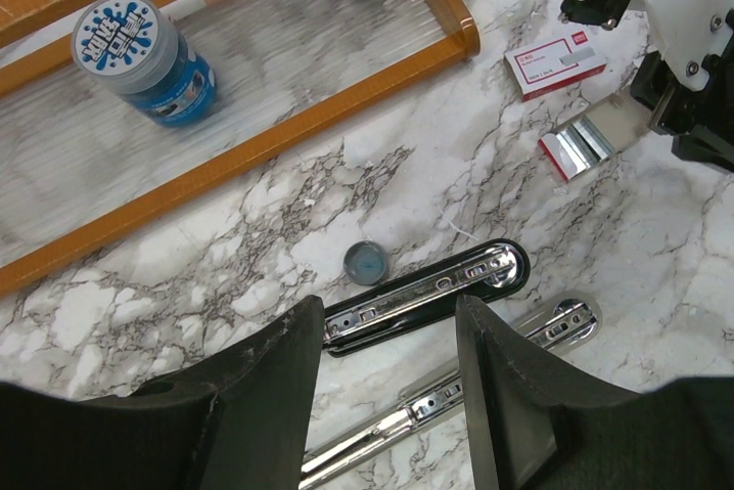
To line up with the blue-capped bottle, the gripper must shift left.
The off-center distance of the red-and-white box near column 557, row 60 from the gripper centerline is 12 centimeters to the right.
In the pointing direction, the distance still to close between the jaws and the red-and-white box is 25 centimeters.
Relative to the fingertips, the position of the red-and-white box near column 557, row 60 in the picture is higher.
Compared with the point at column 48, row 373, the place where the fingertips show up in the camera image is higher.
